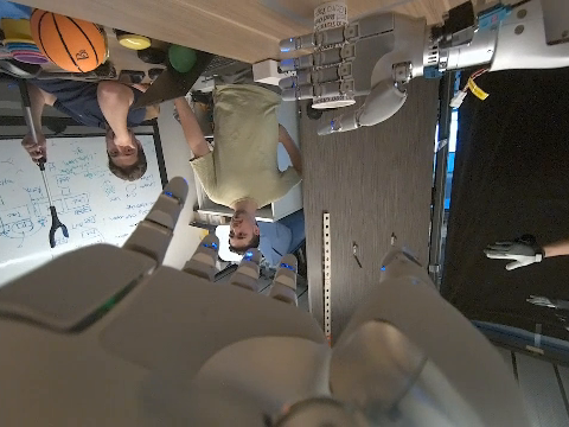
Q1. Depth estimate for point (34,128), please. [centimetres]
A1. The depth is 127.7cm.

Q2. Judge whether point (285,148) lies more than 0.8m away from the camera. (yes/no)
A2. Yes

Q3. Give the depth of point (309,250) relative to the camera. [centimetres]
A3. That's 154.0cm.

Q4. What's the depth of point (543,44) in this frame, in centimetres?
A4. Point (543,44) sits about 28.5cm away.

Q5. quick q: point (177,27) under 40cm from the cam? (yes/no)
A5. No

